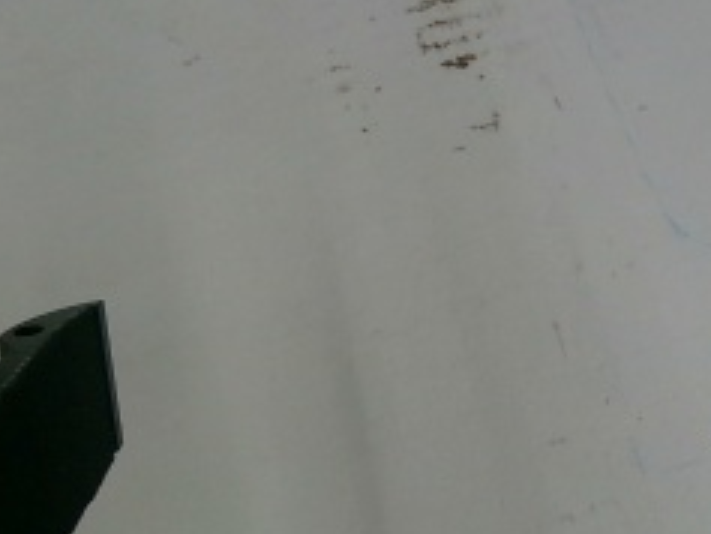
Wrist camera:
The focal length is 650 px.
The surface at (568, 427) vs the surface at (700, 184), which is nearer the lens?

the surface at (568, 427)

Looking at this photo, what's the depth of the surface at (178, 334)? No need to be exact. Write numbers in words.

twenty-five centimetres

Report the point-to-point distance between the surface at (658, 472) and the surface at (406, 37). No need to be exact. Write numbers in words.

twenty-one centimetres

